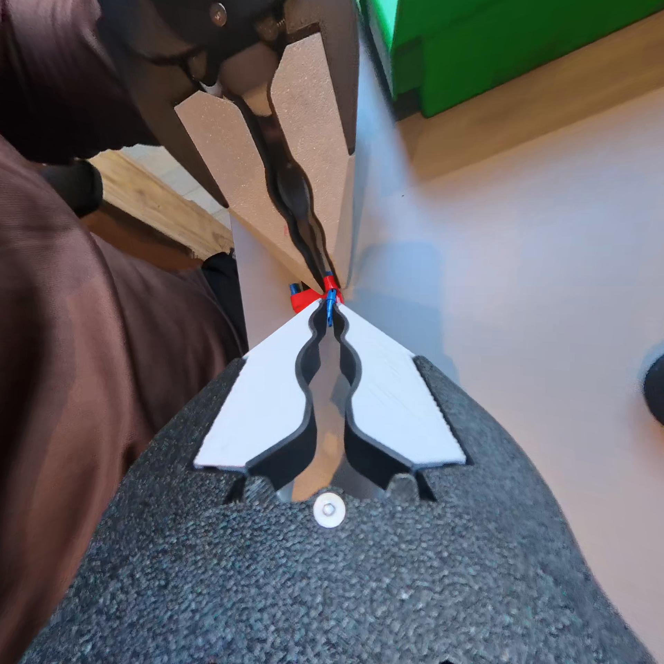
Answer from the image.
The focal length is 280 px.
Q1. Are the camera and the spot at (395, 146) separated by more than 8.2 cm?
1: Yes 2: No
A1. 1

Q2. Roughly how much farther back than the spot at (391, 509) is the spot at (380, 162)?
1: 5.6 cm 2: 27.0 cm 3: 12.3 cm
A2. 3

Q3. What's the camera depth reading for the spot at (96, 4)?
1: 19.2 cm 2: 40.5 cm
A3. 1

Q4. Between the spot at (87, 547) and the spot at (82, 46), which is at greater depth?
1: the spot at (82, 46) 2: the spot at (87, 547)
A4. 1

